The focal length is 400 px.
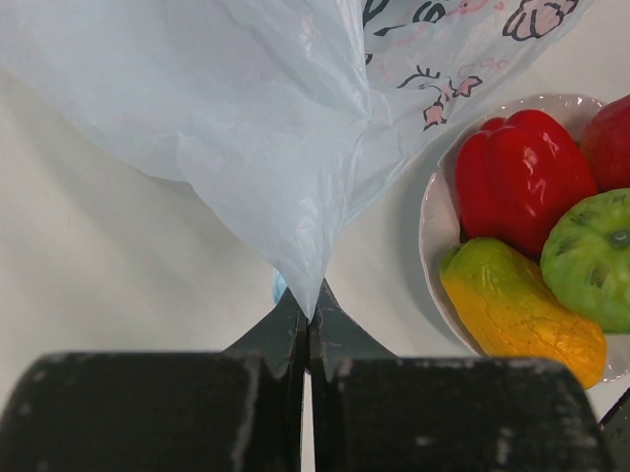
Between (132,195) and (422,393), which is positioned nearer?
(422,393)

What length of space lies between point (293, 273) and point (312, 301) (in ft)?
0.03

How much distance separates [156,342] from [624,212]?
298 mm

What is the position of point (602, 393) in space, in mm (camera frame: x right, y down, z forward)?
(229, 125, 318)

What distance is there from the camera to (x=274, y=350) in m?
0.08

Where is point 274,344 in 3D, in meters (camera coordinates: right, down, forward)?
(-0.009, 0.023, 0.085)

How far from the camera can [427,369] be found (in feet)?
0.11

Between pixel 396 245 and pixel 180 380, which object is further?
pixel 396 245

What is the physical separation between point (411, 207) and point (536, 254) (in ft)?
0.32

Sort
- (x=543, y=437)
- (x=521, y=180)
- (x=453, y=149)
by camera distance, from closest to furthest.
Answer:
(x=543, y=437), (x=521, y=180), (x=453, y=149)

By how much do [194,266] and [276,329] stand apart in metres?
0.22

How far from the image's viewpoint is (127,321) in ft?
0.97

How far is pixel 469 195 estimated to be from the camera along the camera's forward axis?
0.26m

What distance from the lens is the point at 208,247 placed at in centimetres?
30.4

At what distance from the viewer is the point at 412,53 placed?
28.0 centimetres

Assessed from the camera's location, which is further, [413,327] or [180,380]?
[413,327]

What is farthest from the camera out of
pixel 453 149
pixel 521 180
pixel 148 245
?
pixel 148 245

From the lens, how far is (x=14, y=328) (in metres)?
0.29

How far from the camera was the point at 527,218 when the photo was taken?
23.9 cm

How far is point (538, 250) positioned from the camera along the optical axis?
24.4 cm

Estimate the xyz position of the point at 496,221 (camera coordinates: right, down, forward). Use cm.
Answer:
(11.4, -0.9, 25.3)

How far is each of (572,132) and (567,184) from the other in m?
0.09

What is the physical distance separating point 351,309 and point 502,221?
0.410 ft
